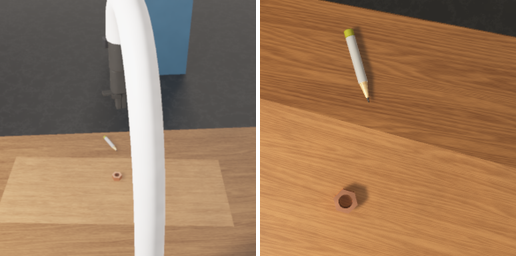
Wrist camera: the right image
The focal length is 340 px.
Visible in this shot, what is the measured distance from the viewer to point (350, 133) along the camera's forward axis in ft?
1.324

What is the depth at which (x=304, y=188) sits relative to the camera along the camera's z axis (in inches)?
15.40

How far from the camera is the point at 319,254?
0.386 meters

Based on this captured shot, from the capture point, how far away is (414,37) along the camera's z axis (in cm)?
42.3

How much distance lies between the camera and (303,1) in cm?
41.1

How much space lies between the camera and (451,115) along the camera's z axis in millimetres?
420

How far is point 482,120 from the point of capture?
424mm

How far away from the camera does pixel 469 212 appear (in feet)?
1.353

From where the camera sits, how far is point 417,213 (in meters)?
0.405

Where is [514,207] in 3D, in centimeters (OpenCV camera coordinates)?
(15.4, 9.9, 41.9)
